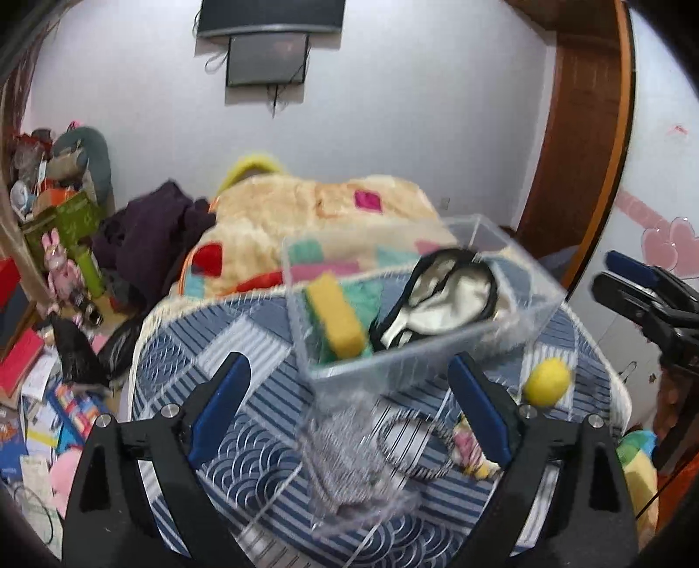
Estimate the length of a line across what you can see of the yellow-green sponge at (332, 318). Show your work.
True size ≈ 2.6 cm
Opposite edges: (321, 325), (352, 308)
Apparent size = √((352 - 321)² + (325 - 308)²) = 35 px
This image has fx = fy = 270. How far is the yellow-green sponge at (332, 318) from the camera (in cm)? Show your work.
Distance from the camera = focal length × true size / apparent size = 270 × 2.6 / 35 = 20.1 cm
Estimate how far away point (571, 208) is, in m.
1.466
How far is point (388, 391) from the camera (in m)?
0.210
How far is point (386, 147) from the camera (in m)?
1.435
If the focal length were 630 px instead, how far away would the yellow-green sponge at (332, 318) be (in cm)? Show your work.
Distance from the camera = focal length × true size / apparent size = 630 × 2.6 / 35 = 46.8 cm
